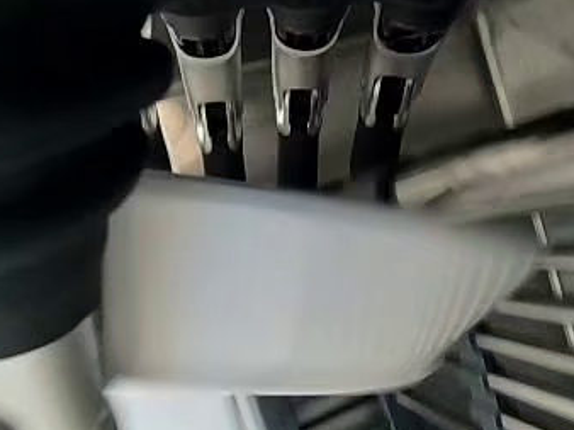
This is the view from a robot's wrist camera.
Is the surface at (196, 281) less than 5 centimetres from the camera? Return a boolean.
false
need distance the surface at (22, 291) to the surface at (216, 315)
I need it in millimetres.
46 millimetres
